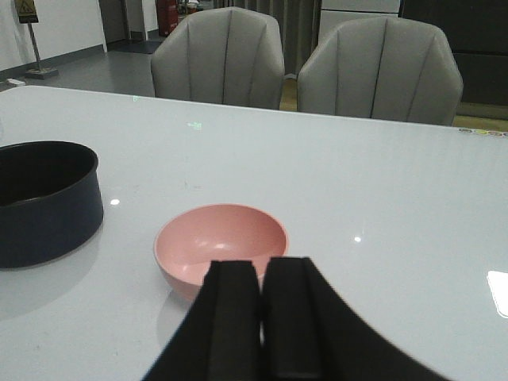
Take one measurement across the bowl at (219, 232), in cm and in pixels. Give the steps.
Real size ≈ 13.3 cm
Opposite edges: (159, 264), (283, 227)
Size in the image = √((283 - 159)² + (264 - 227)²) = 129 px
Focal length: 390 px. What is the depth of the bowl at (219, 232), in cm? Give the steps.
Depth = focal length × real size / size in the image = 390 × 13.3 / 129 = 40.2 cm
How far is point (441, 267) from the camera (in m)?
0.44
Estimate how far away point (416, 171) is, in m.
0.65
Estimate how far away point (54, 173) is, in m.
0.55
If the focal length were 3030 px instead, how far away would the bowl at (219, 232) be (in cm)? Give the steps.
Depth = focal length × real size / size in the image = 3030 × 13.3 / 129 = 312.4 cm
